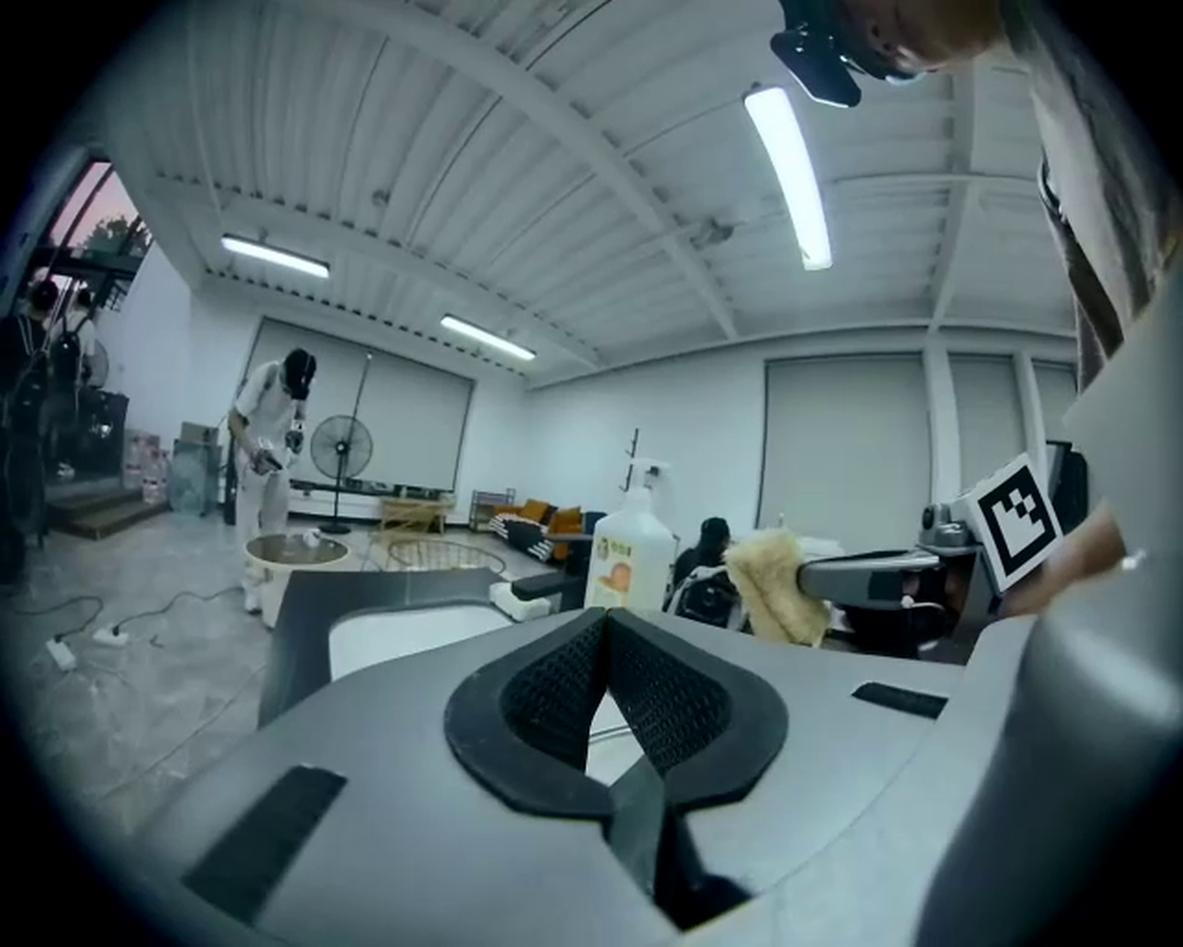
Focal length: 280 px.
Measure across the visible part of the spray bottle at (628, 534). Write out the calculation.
True size ≈ 10.3 cm
Opposite edges: (596, 530), (675, 541)
Size in the image = √((675 − 596)² + (541 − 530)²) = 80 px
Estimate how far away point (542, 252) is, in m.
2.038
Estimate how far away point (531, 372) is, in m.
4.830
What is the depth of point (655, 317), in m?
2.833
